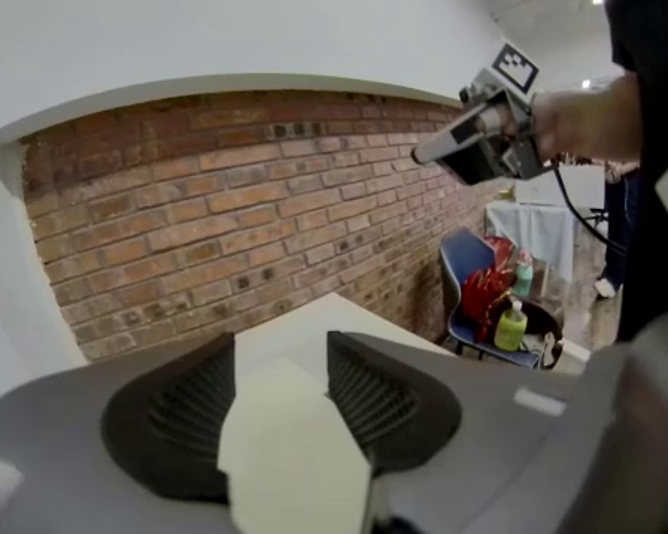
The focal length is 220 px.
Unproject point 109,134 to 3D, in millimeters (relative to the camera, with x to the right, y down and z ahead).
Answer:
(-526, -303, 302)

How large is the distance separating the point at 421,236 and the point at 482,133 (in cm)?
91.7

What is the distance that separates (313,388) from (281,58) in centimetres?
74.0

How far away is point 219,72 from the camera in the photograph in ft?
1.021

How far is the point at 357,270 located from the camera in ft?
2.865

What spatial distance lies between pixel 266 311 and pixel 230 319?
0.114m

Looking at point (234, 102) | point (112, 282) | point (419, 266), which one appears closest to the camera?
point (112, 282)

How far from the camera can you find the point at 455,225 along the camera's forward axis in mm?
1303

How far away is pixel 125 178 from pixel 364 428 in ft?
2.081

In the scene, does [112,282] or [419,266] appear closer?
[112,282]

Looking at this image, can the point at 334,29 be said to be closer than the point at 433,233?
Yes

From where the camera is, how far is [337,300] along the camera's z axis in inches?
30.21

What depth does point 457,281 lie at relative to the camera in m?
0.872

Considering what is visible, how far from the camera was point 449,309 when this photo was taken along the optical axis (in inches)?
36.80

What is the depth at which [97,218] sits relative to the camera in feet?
1.116

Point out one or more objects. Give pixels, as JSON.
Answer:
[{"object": "folder", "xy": [292, 476]}]

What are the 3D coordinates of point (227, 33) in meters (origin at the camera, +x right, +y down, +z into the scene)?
(-0.205, -0.504, 0.285)

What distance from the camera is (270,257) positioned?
0.648 m
